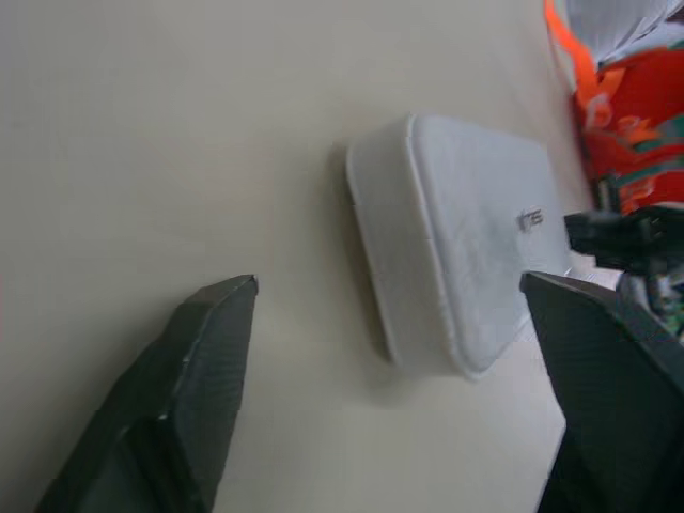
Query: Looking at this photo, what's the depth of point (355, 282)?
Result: 13.2 centimeters
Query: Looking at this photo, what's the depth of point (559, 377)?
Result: 8.4 centimeters
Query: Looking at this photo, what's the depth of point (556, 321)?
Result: 8.6 centimeters
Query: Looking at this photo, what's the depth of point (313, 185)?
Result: 12.6 centimeters
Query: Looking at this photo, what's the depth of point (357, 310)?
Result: 13.0 centimeters
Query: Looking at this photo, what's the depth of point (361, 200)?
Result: 11.8 centimeters
